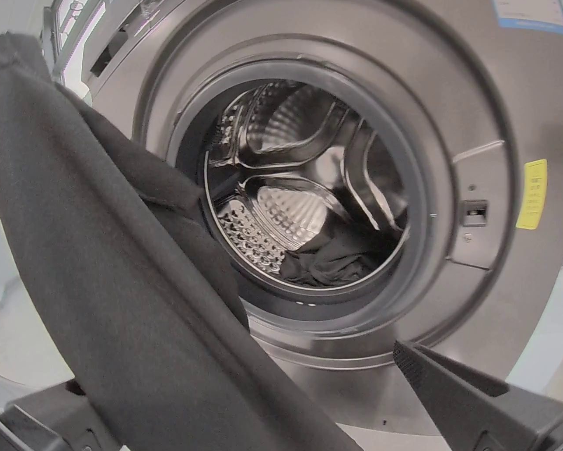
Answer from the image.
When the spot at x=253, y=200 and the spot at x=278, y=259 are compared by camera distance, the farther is the spot at x=253, y=200.
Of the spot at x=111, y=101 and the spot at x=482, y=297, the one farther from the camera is the spot at x=111, y=101.
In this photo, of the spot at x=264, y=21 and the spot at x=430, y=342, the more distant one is the spot at x=430, y=342.
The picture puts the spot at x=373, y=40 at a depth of 130mm.
